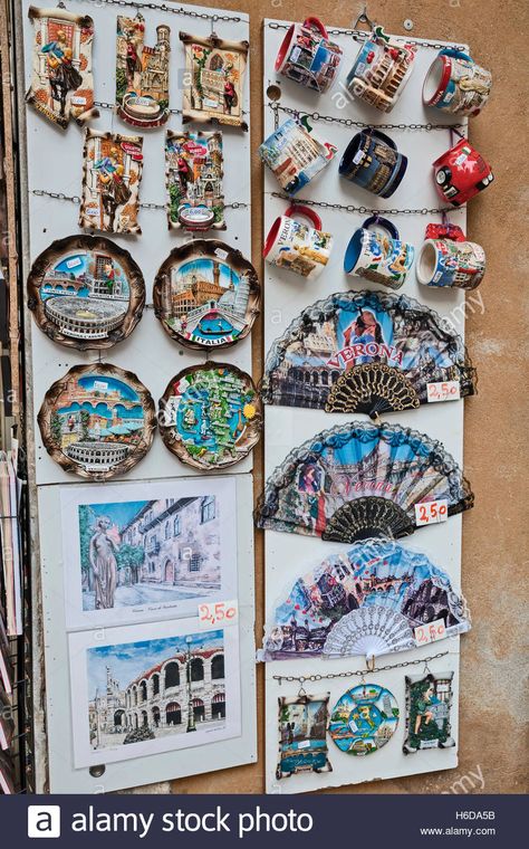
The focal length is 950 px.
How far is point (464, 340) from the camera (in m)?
1.714
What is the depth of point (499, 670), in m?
1.775
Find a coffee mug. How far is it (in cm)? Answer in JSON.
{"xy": [381, 70], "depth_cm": 155.0}
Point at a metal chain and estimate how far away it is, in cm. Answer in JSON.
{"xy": [367, 35], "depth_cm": 160.6}
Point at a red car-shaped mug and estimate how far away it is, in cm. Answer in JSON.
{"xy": [461, 173], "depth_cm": 161.0}
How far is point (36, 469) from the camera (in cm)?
150.3
